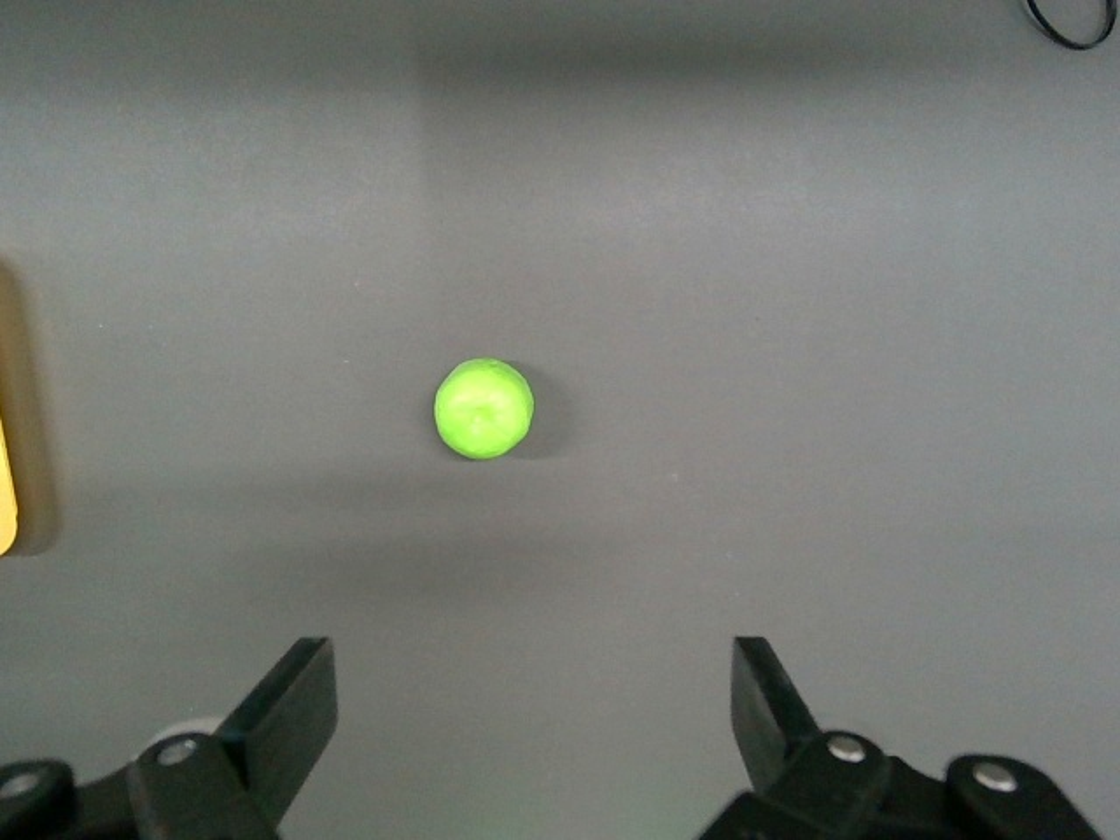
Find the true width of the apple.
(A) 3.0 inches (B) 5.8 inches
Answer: (A)
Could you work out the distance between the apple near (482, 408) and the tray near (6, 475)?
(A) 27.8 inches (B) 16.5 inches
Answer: (B)
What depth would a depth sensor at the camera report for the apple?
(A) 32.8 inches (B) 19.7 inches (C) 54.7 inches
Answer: (B)
